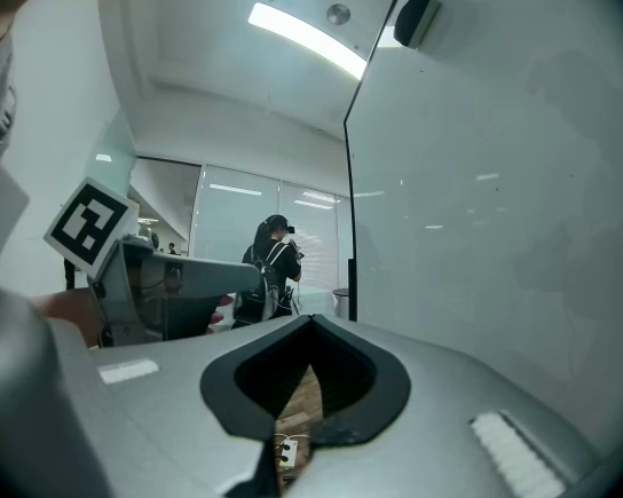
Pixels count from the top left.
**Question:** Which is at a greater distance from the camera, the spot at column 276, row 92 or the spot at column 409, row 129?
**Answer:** spot at column 276, row 92

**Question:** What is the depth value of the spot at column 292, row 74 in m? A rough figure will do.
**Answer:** 1.5

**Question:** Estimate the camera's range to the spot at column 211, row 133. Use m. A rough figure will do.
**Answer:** 1.9

